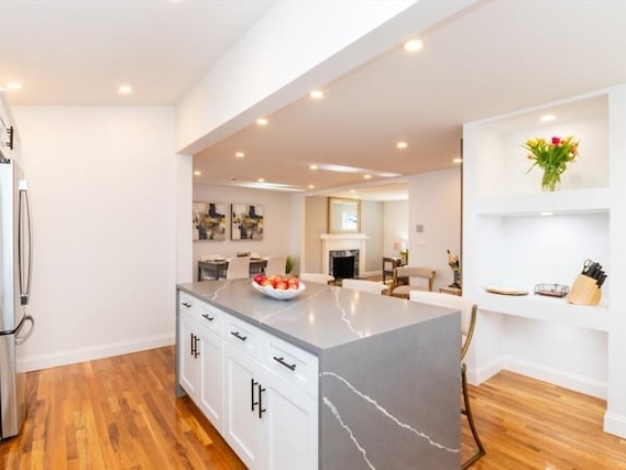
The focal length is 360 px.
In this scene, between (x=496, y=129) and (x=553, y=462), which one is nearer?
(x=553, y=462)

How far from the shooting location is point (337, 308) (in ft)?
7.07

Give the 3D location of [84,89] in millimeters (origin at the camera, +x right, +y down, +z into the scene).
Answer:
(-2107, -1337, 3335)

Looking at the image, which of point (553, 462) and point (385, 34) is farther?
point (553, 462)

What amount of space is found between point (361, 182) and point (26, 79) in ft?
19.1

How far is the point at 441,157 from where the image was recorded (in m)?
5.08

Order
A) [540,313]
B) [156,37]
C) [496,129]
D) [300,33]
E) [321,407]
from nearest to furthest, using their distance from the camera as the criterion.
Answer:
1. [321,407]
2. [300,33]
3. [156,37]
4. [540,313]
5. [496,129]

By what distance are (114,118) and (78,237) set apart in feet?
4.43

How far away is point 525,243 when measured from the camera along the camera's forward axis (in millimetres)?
3536

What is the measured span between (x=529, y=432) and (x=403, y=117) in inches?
105

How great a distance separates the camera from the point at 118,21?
7.39 feet

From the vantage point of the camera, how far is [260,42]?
2.36 metres

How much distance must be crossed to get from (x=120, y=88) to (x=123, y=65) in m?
0.60

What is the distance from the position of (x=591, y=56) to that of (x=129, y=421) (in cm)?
384

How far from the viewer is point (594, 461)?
7.27ft

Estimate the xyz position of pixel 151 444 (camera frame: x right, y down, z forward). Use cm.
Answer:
(-105, 136, 235)

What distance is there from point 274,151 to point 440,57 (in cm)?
292

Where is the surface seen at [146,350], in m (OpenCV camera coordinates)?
(-1.90, 1.32, 4.14)

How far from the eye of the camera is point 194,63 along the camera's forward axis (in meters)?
3.02

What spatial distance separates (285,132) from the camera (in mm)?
3874

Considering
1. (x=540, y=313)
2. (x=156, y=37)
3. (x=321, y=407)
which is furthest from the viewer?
(x=540, y=313)

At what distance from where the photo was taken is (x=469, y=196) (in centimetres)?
339
